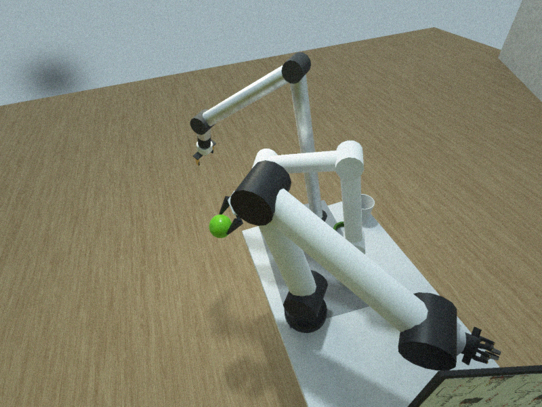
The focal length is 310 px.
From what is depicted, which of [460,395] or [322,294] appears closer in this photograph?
[460,395]

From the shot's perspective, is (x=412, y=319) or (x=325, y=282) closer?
(x=412, y=319)

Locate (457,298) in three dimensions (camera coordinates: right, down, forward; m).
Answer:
(1.113, 0.568, 1.852)

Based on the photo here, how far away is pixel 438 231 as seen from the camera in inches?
87.89

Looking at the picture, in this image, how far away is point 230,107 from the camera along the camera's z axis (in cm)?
90.7

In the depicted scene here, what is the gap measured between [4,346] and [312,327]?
192.0 centimetres

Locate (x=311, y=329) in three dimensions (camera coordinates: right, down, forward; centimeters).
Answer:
(12.7, 39.7, 98.1)

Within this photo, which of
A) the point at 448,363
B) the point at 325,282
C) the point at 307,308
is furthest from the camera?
the point at 325,282

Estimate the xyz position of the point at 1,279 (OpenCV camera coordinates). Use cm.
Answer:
(-186.9, 52.4, 215.4)

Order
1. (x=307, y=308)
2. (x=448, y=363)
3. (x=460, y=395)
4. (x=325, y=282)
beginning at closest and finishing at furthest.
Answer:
(x=460, y=395) < (x=448, y=363) < (x=307, y=308) < (x=325, y=282)

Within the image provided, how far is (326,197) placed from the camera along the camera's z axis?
2567mm

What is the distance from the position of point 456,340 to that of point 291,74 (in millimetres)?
703

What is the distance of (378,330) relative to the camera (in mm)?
996

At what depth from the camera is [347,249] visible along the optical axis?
0.674 meters

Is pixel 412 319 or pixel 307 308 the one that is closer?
pixel 412 319

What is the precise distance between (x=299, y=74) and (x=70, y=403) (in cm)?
188.7

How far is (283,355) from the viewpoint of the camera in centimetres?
167.6

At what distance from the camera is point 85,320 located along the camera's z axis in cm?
189.1

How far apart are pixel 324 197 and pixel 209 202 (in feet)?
3.154

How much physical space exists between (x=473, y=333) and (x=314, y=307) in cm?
39.2

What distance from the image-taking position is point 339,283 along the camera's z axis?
1121mm

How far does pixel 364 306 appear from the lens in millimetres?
1054

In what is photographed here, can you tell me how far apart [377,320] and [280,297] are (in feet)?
1.080
